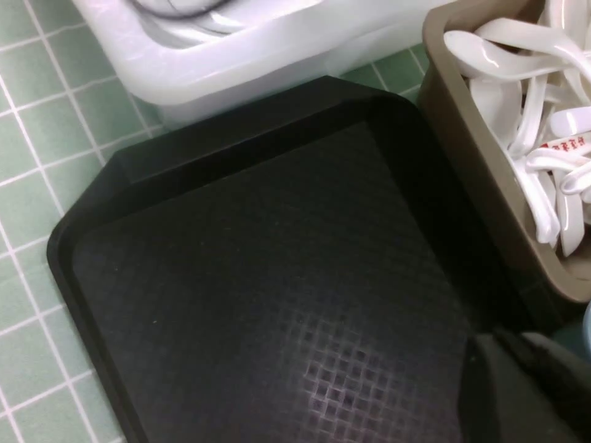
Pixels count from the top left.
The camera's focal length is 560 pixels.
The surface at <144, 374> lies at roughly 37.5 centimeters from the camera.
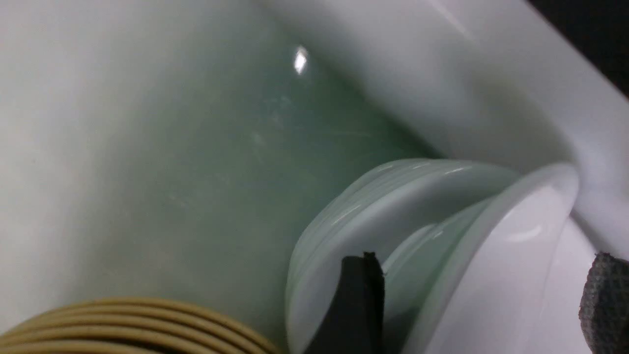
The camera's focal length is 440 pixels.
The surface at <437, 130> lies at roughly 21.9 centimeters from the camera.
